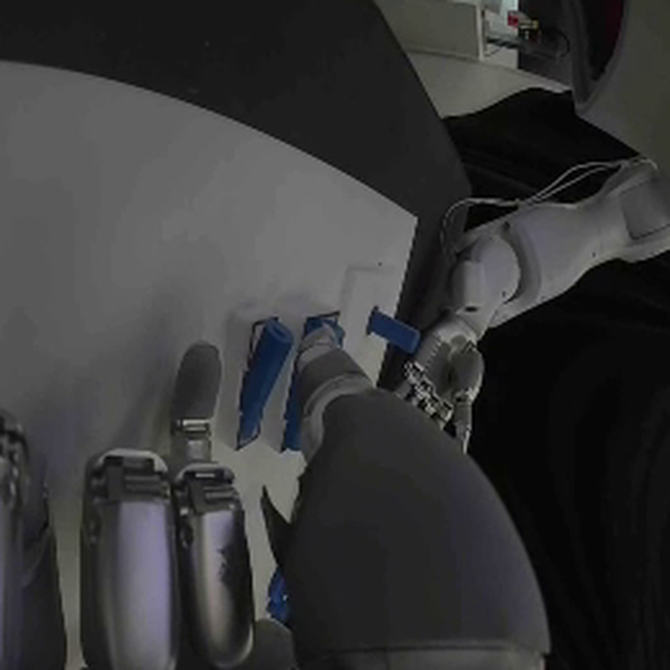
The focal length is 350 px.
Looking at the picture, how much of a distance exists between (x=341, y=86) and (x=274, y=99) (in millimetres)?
66

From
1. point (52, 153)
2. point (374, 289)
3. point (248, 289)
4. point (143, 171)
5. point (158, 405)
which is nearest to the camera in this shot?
point (52, 153)

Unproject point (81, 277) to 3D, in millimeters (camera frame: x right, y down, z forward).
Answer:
(-76, -18, 88)

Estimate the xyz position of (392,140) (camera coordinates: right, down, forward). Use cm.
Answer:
(5.2, -13.1, 28.6)

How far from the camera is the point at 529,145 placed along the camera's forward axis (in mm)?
1236

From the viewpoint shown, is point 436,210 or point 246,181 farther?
point 436,210

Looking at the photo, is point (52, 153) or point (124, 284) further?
point (124, 284)

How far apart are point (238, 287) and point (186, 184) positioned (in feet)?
0.162

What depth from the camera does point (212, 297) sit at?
145 mm

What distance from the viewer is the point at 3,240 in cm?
6.4

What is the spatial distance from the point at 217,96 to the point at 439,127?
34.9 cm

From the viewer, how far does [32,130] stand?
0.214 feet

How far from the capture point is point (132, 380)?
4.53 inches

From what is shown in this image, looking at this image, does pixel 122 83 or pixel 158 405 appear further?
pixel 158 405

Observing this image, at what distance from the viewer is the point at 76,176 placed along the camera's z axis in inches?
3.16

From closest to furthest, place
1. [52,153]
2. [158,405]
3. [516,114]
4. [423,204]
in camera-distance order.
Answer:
1. [52,153]
2. [158,405]
3. [423,204]
4. [516,114]

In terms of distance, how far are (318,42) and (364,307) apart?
7.01 inches

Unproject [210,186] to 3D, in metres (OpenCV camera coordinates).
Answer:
(-0.047, -0.048, 0.129)

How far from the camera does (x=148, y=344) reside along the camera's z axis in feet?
0.389

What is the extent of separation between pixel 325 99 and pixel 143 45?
11.7 cm

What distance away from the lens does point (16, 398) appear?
0.241 ft

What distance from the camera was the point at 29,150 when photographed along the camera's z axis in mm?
66

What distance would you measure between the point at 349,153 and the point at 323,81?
0.048 meters
